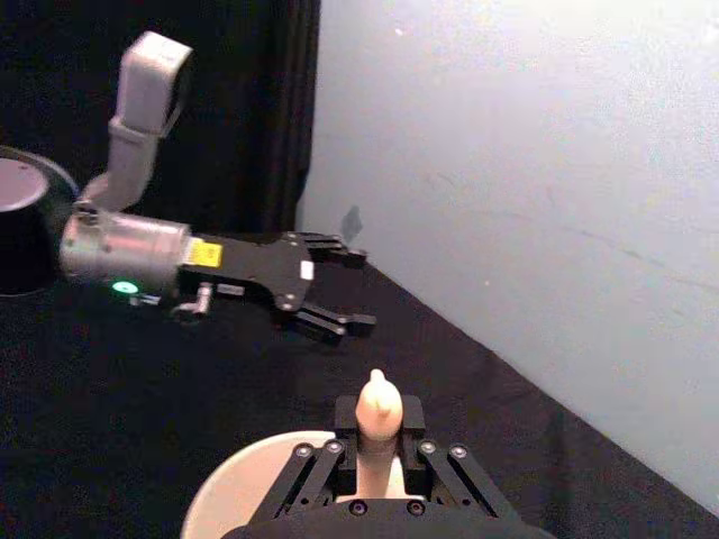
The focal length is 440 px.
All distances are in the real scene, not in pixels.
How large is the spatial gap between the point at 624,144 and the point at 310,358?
372mm

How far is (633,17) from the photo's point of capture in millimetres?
393

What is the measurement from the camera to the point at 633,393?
41.6 cm

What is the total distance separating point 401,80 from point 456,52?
115 mm

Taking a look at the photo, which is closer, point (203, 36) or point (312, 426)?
point (312, 426)

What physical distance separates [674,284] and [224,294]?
37.8cm

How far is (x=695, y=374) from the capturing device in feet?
1.22

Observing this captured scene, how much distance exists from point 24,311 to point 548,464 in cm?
54.2

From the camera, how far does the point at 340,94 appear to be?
0.82 metres

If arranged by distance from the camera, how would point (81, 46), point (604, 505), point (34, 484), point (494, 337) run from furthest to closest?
point (81, 46), point (494, 337), point (604, 505), point (34, 484)

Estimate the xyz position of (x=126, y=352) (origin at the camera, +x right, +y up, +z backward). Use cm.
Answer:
(-22.7, -8.1, -43.2)

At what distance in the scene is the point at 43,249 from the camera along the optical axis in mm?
299

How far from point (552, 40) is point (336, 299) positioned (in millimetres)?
402

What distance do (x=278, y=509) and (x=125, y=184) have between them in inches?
9.28

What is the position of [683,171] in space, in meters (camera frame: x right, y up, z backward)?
(0.275, 0.083, -0.369)

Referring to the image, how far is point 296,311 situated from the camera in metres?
0.32

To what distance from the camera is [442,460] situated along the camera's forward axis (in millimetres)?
127

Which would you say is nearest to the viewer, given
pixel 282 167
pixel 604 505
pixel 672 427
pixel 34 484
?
pixel 34 484

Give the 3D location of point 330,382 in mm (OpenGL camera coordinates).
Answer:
(-26, -113, -443)

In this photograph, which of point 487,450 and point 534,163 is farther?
point 534,163

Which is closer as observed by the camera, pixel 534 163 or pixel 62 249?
pixel 62 249

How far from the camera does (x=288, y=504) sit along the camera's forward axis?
0.367 ft

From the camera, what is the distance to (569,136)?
0.45 meters
